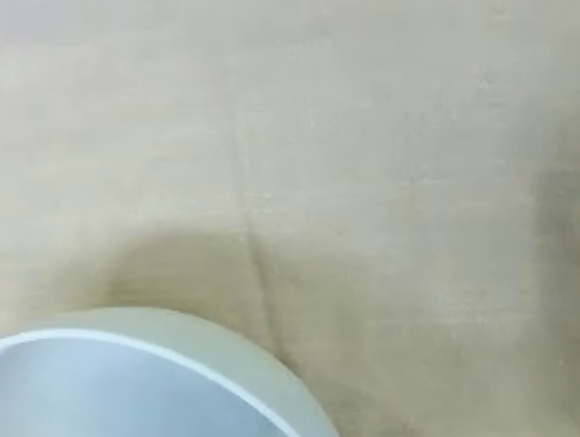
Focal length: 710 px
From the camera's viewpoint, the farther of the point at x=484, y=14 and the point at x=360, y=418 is the point at x=360, y=418.
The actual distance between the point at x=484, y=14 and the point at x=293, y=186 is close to 0.059 m.
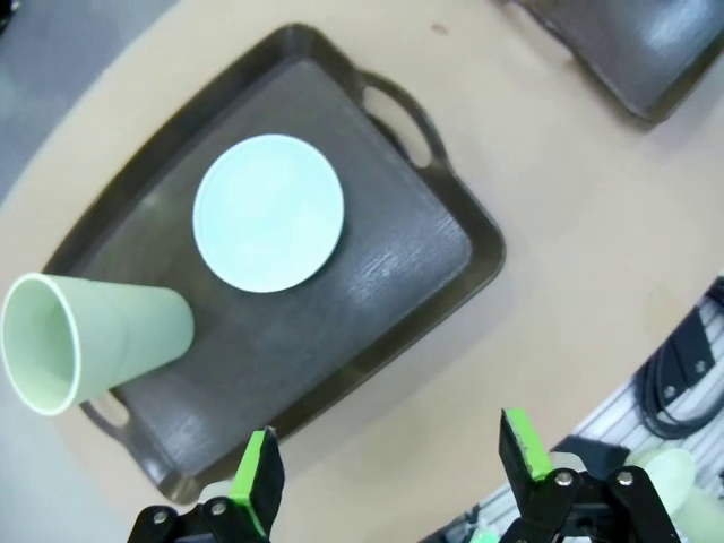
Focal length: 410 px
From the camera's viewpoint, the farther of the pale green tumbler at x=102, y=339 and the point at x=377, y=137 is the point at x=377, y=137.
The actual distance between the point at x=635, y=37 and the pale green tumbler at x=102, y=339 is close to 0.522 m.
